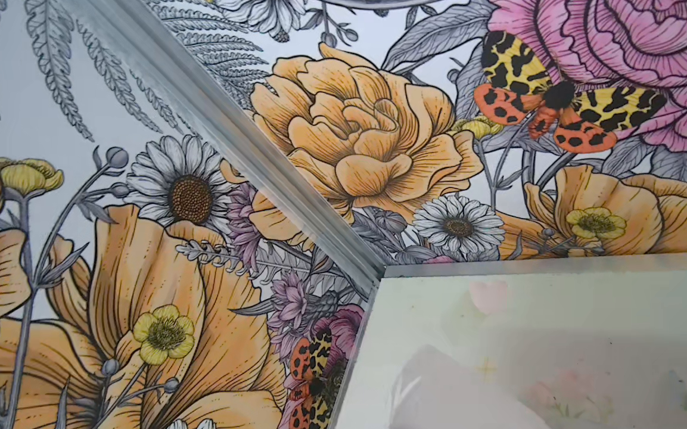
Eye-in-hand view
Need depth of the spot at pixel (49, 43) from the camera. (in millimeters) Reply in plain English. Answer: Looks like 407mm.
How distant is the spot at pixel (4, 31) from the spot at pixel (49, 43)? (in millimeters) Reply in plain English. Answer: Just about 31mm.
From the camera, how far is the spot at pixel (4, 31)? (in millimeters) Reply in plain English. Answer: About 384mm.
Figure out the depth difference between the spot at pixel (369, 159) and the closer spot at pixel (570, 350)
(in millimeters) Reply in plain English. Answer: Approximately 89mm.
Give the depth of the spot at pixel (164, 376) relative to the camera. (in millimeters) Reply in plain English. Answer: I'd estimate 444mm.
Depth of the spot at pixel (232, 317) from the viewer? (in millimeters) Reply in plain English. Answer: I'd estimate 510mm.
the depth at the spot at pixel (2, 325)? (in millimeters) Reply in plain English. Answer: I'd estimate 359mm.
